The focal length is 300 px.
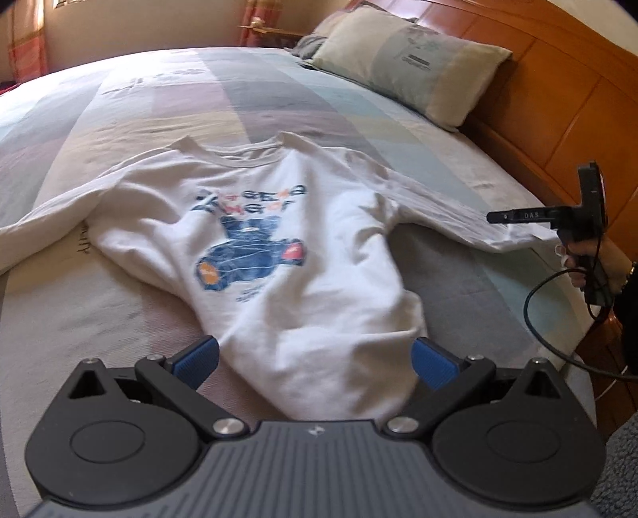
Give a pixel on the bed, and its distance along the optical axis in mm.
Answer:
(168,104), 505 mm

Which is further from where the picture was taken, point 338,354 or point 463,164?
point 463,164

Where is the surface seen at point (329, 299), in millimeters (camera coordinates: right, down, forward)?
(10, 23, 222)

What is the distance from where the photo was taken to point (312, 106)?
2.021 ft

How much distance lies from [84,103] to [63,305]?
24.02 inches

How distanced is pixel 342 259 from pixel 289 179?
181 millimetres

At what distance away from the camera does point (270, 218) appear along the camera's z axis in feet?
1.084

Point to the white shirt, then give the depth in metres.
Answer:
[279, 255], 0.260 metres

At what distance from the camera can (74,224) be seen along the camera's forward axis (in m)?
0.248

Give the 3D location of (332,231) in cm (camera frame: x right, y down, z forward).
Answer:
(1.8, -4.0, 31.1)

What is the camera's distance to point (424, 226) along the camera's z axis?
1.322 ft

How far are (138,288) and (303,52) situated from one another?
129.8 cm

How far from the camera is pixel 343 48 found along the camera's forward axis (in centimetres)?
85.2

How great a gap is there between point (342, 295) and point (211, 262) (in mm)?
116

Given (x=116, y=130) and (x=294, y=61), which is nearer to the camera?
(x=116, y=130)

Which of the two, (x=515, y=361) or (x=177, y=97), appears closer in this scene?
(x=515, y=361)

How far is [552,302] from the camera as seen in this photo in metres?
0.369

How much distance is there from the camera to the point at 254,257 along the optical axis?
0.878 ft

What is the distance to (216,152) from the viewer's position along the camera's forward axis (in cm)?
41.1
